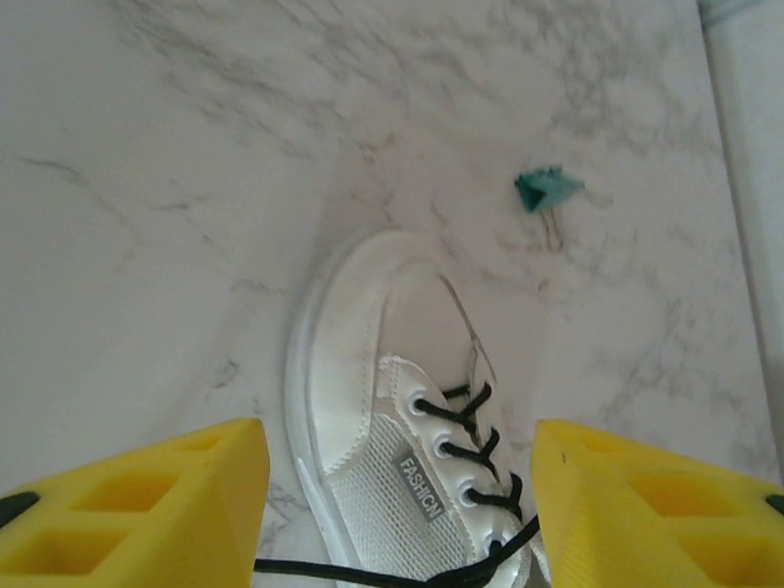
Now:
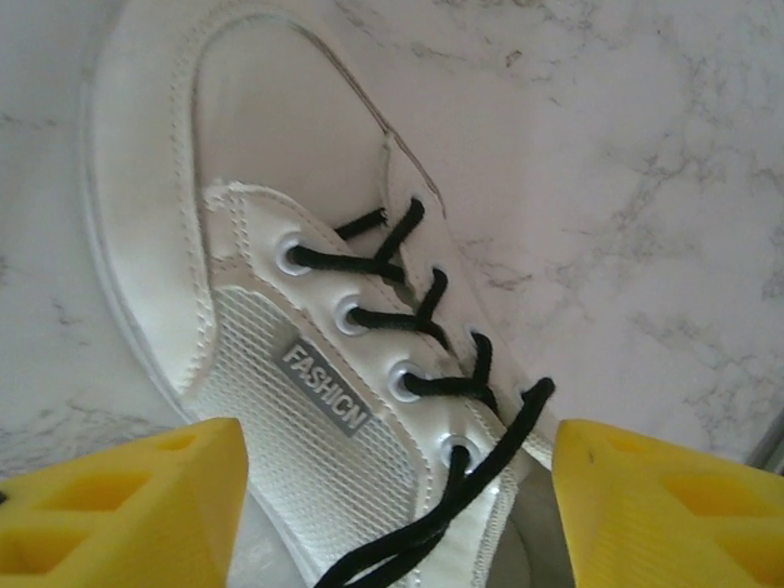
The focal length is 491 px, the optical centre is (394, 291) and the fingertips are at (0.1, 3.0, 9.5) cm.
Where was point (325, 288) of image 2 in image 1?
[432, 426]
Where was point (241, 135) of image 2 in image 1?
[403, 330]
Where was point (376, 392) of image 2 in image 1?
[450, 496]
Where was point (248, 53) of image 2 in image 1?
[413, 285]
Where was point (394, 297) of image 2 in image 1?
[469, 440]
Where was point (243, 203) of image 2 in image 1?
[398, 368]
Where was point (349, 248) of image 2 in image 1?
[448, 405]
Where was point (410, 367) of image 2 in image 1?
[473, 484]
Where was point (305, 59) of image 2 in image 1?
[439, 292]
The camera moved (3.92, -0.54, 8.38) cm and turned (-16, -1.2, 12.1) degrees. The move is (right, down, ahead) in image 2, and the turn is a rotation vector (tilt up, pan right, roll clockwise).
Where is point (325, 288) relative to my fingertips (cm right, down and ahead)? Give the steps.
In image 1: (432, 426)
Lens distortion: small
Without the rotation = (432, 426) rotated by (16, 1.2, -12.1) degrees = (453, 275)
Disparity in x = 453 - 325 = 128 px
Pixels from centre = 453 - 394 = 59 px
Depth = (focal length * move right - pixels from centre * move ahead) / disparity = (491 * 3.92 - 59 * 8.38) / 128 = (1924.72 - 494.42) / 128 = 1430.3 / 128 = 11.2 cm
Right of the camera = (x - centre x) * depth / focal length = (325 - 394) * 11.2 / 491 = -1.6 cm
Down from the camera = (y - centre y) * depth / focal length = (288 - 291) * 11.2 / 491 = -0.1 cm
Offset = (right, down, depth) - fingertips = (-1.6, -0.1, 11.2) - (0.1, 3.0, 9.5) = (-1.7, -3.1, 1.7) cm
If I closed now, would that point be between the fingertips? no
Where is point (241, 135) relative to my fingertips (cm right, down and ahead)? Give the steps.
In image 1: (403, 330)
Lens distortion: small
Without the rotation = (403, 330) rotated by (16, 1.2, -12.1) degrees = (407, 189)
Disparity in x = 407 - 241 = 166 px
Pixels from centre = 407 - 394 = 13 px
Depth = (focal length * move right - pixels from centre * move ahead) / disparity = (491 * 3.92 - 13 * 8.38) / 166 = (1924.72 - 108.94) / 166 = 1815.78 / 166 = 10.9 cm
Right of the camera = (x - centre x) * depth / focal length = (241 - 394) * 10.9 / 491 = -3.4 cm
Down from the camera = (y - centre y) * depth / focal length = (135 - 291) * 10.9 / 491 = -3.5 cm
Offset = (right, down, depth) - fingertips = (-3.4, -3.5, 10.9) - (0.1, 3.0, 9.5) = (-3.5, -6.5, 1.4) cm
If I closed now, would that point be between the fingertips? no
